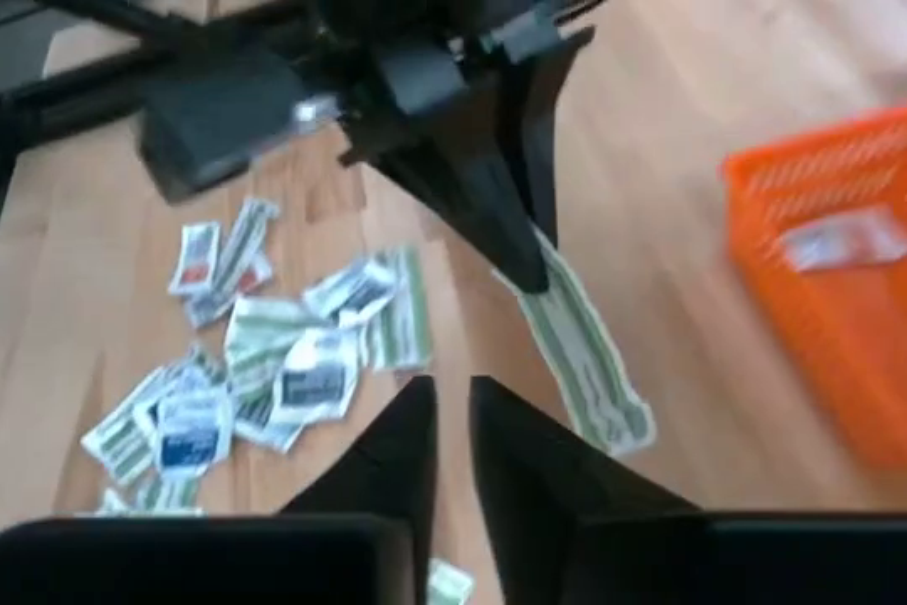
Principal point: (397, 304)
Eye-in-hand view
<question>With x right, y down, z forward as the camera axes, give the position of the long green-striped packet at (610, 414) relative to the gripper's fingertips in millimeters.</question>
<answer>[56, 18, 66]</answer>
